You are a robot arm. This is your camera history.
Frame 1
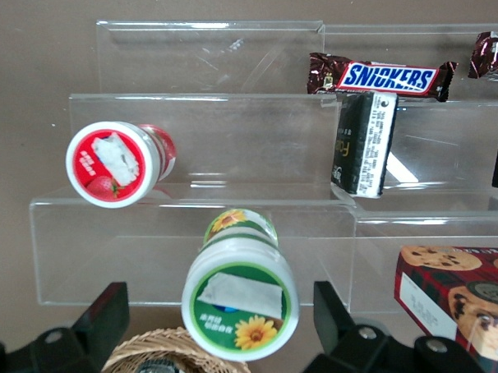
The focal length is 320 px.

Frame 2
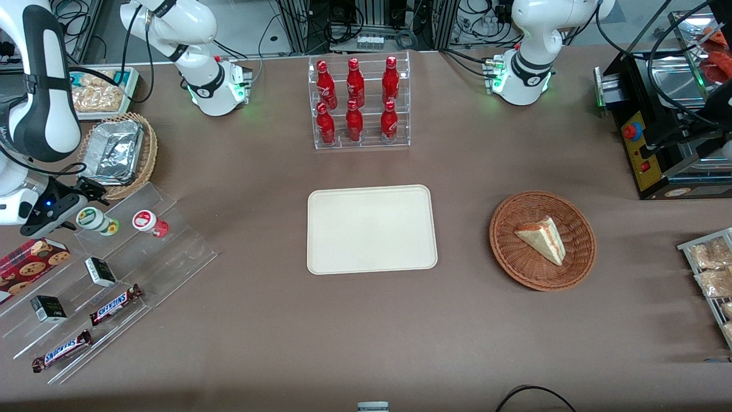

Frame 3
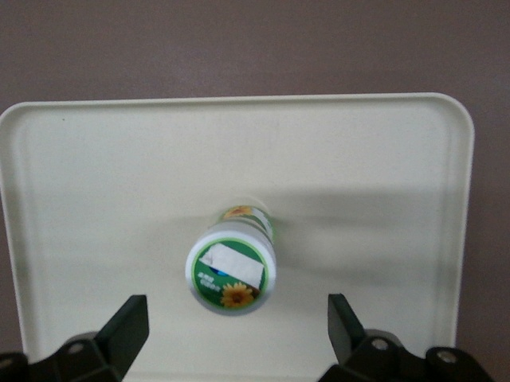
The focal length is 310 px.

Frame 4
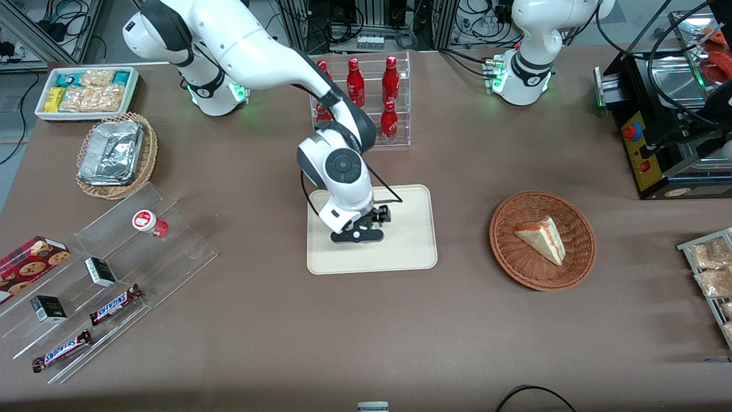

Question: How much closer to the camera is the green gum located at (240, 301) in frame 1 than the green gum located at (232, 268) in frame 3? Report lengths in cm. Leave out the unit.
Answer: 2.7

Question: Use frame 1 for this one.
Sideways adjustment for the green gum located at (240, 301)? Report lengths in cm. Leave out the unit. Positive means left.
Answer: -0.9

